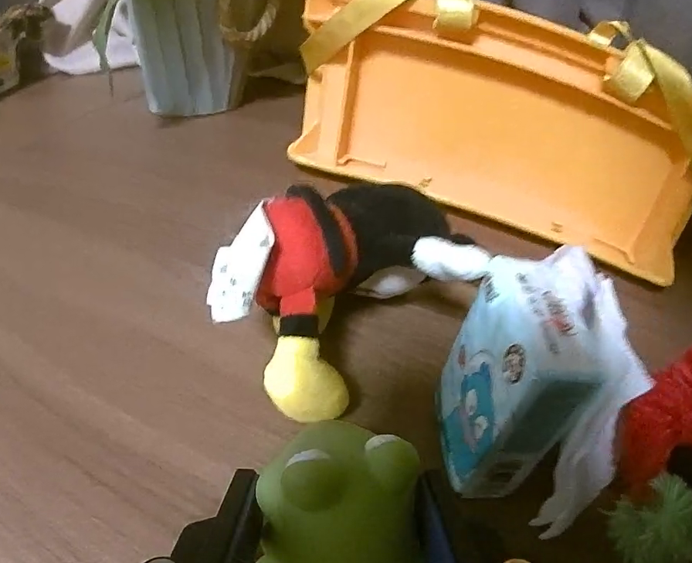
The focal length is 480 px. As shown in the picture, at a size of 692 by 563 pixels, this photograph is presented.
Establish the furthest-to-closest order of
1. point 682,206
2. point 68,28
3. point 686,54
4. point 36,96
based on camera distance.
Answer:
point 68,28
point 36,96
point 686,54
point 682,206

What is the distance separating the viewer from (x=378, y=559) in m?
0.091

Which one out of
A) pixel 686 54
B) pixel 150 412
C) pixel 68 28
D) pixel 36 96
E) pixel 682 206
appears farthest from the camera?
pixel 68 28

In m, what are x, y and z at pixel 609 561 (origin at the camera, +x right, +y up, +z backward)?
(0.103, -0.101, -0.137)

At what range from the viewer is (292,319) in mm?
162

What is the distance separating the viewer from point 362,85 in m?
0.292

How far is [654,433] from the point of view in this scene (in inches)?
5.22

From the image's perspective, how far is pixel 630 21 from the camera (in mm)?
368

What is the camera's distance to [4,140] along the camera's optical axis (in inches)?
14.79

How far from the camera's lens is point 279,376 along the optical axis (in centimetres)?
15.6

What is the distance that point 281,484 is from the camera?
0.094 meters

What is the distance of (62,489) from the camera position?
5.32 inches

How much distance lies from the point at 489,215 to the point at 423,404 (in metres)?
0.158

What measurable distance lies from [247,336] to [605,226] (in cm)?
24.4

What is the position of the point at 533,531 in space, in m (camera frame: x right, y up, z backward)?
(0.070, -0.089, -0.146)

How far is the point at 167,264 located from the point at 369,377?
123 millimetres

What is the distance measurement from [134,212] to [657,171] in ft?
1.086

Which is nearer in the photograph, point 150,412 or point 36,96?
point 150,412

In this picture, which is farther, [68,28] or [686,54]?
[68,28]

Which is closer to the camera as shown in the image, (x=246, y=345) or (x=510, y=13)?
(x=246, y=345)

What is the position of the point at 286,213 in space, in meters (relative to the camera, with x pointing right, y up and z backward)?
(-0.020, 0.023, -0.162)

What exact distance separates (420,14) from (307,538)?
0.265 meters

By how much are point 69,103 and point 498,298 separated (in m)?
0.529
